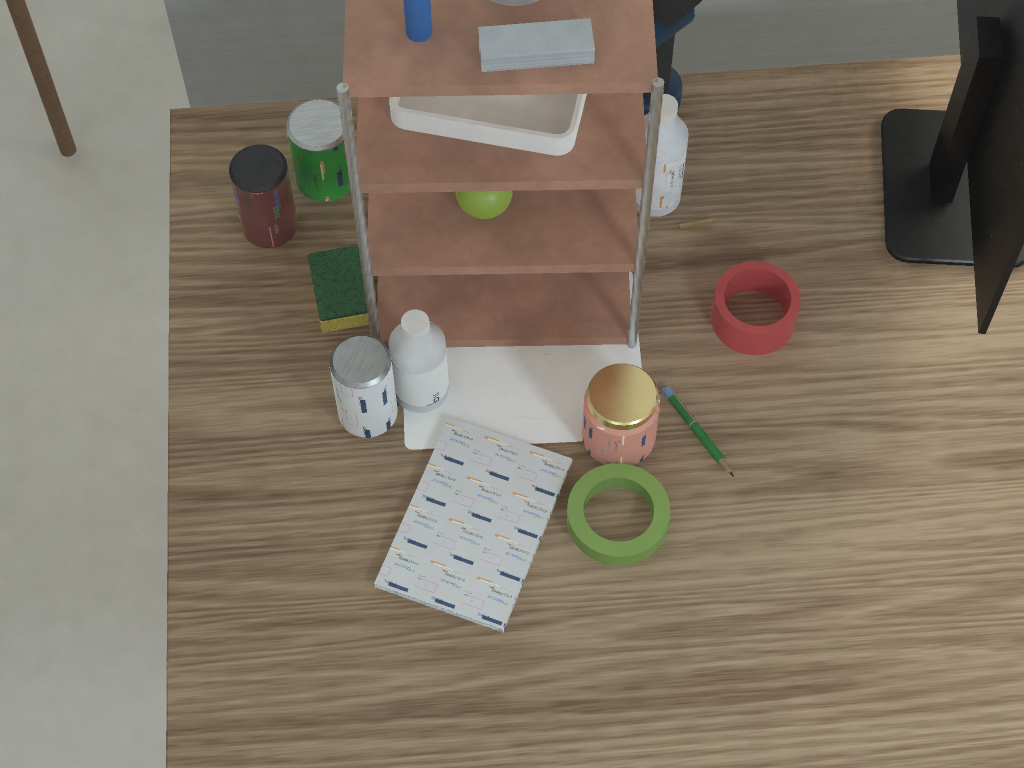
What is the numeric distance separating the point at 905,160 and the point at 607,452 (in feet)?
1.801

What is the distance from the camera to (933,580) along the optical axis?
6.610ft

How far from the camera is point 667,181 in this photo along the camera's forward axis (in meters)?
2.181

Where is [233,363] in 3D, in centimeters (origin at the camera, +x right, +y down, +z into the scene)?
(-31.6, -2.3, 214.8)

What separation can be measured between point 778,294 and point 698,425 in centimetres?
19.5

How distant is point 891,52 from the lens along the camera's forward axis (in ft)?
8.633

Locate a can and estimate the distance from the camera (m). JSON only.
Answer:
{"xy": [263, 195], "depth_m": 2.125}

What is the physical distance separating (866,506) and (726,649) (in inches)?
9.08

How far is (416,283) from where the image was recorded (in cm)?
217.9

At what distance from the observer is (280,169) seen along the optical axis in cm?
212.9

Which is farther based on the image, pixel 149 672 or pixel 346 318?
pixel 149 672

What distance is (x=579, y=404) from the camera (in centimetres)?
211.9

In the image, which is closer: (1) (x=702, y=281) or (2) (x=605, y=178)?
(2) (x=605, y=178)

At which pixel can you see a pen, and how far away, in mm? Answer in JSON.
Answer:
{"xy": [696, 428], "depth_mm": 2093}

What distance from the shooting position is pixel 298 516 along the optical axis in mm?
2054

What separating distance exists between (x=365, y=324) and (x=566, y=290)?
23.4 cm

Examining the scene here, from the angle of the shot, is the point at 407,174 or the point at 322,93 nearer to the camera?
the point at 407,174

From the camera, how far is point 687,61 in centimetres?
261.1

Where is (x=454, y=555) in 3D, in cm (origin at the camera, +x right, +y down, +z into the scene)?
(-6.1, 18.3, 202.0)
